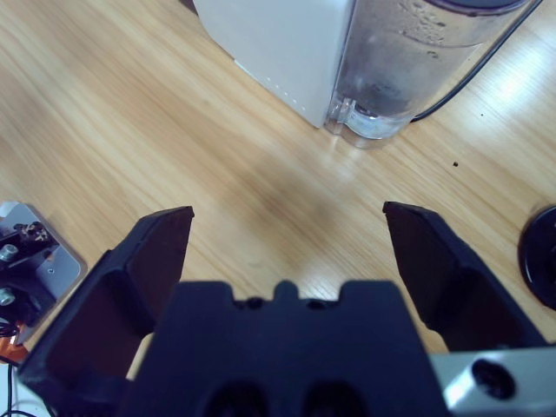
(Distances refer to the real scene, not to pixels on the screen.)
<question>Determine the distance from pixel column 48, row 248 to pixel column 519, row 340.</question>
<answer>About 34.9 cm.</answer>
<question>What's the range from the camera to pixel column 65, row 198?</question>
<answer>About 27.6 cm.</answer>
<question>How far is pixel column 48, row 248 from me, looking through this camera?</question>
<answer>About 25.2 cm.</answer>
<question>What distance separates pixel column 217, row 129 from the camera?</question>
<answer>About 28.0 cm.</answer>
